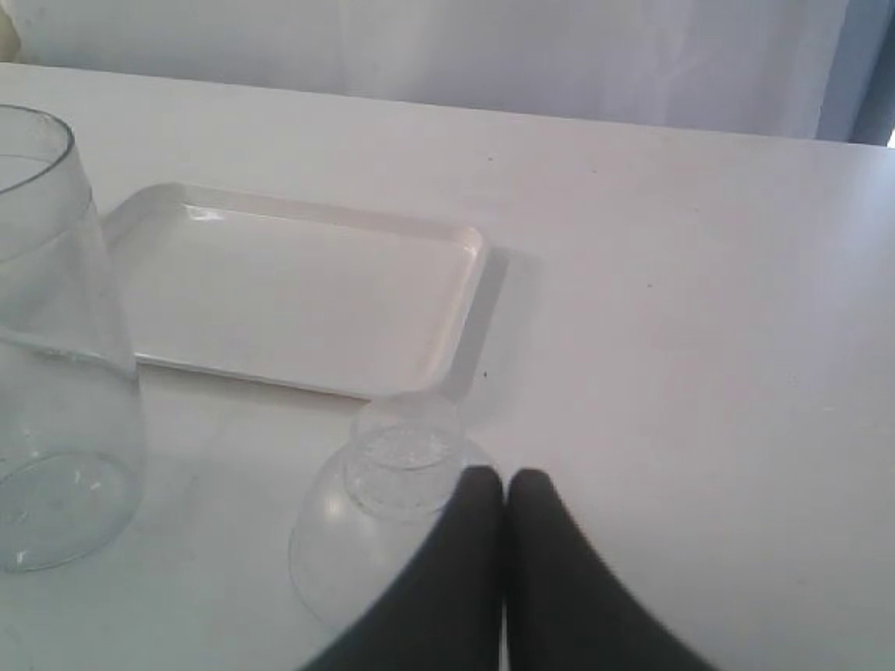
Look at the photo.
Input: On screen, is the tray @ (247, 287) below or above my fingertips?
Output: above
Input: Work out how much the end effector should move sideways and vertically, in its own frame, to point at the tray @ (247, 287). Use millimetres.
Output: left 147 mm, down 56 mm
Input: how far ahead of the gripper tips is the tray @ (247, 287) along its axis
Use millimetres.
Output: 344 mm
